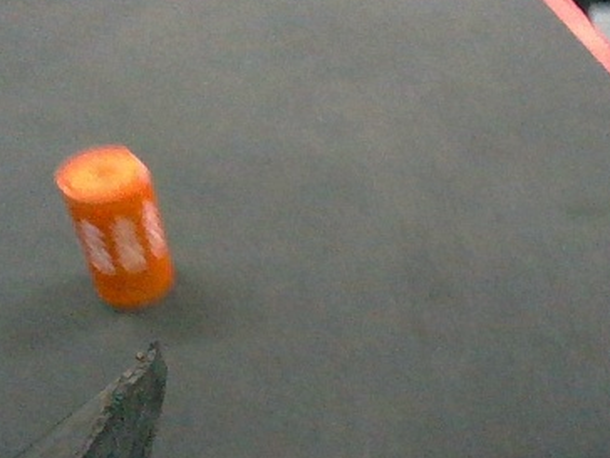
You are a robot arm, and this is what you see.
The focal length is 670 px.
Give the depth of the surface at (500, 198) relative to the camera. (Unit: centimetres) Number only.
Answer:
46.7
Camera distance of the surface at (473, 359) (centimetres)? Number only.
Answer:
35.5
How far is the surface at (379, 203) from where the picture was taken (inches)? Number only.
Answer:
18.4
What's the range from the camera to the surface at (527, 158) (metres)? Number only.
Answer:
0.509
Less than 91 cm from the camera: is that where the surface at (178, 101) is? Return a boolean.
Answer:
true
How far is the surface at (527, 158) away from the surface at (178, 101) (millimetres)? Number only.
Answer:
303
